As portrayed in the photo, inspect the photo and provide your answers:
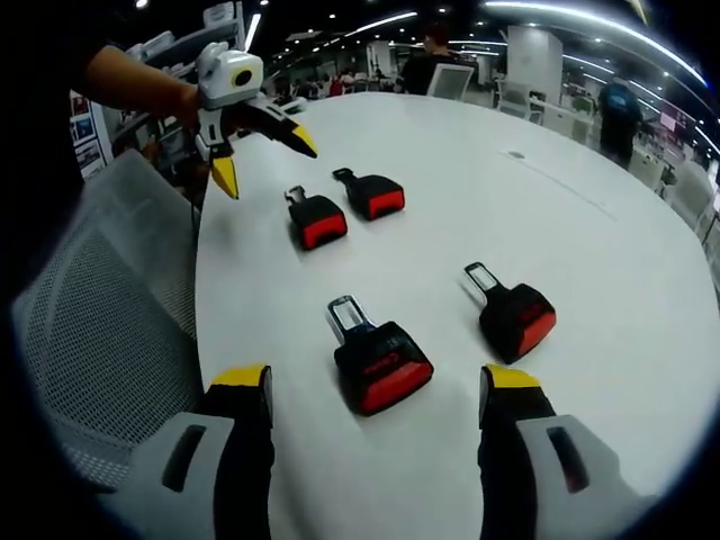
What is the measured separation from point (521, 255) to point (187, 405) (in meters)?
0.342

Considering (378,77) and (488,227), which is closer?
(488,227)

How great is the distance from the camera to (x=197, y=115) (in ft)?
0.621

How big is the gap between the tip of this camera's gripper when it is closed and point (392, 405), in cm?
2.7

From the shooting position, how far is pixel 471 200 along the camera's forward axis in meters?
0.279

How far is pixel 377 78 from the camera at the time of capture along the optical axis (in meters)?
3.883

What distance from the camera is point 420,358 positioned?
0.421 feet

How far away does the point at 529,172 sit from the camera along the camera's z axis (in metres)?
0.338

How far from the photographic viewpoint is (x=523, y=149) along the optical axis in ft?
1.424

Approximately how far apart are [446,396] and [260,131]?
34.3cm

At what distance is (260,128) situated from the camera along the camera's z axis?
24.7 centimetres

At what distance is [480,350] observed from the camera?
0.149 m

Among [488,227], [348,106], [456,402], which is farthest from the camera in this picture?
[348,106]

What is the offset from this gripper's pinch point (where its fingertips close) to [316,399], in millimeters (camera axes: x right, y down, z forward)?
(-37, 27, 12)

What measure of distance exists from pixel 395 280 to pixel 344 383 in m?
0.095

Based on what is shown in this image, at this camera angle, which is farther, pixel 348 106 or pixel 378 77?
pixel 378 77

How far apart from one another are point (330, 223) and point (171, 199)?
0.315 m

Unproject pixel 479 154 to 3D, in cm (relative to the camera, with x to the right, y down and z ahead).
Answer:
(22.4, -22.1, 39.7)

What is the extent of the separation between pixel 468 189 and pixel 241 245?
31.0 cm

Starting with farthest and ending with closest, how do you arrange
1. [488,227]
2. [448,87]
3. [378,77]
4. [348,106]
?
[378,77] → [448,87] → [348,106] → [488,227]

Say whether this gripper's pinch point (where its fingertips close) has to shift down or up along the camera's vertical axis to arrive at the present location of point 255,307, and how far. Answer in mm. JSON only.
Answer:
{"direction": "up", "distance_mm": 25}

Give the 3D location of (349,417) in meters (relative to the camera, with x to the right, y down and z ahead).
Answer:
(-0.011, 0.095, 0.128)

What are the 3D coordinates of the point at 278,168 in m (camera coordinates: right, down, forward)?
(-0.180, -0.202, 0.436)

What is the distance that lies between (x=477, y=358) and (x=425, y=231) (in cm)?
14.2

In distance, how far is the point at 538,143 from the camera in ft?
1.588

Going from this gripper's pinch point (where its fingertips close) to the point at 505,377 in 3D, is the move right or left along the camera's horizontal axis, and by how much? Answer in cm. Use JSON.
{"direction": "right", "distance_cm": 5.4}

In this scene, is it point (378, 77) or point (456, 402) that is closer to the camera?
point (456, 402)
